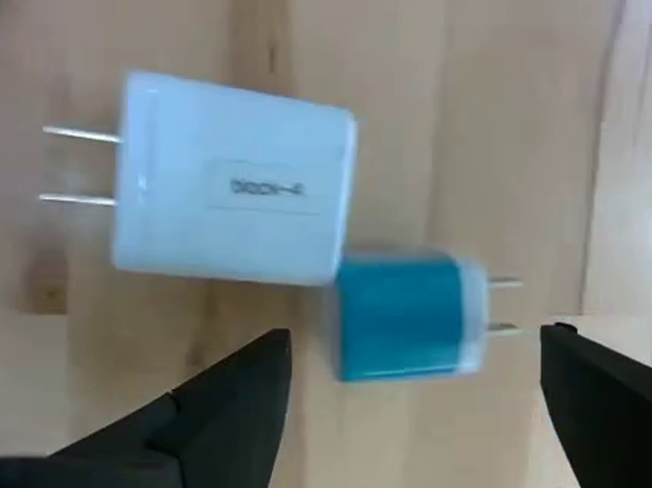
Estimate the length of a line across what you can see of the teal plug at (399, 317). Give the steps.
Real size ≈ 3.6 cm
Edge pixels: (340, 319), (489, 316)
Apparent size = √((489 − 340)² + (319 − 316)²) = 149 px
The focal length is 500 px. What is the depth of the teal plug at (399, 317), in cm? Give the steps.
Distance from the camera = focal length × real size / apparent size = 500 × 3.6 / 149 = 12.1 cm
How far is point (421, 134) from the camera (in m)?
0.138
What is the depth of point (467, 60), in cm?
13.8
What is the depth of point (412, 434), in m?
0.152
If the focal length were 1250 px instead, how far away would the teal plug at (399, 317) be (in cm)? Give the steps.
Distance from the camera = focal length × real size / apparent size = 1250 × 3.6 / 149 = 30.2 cm
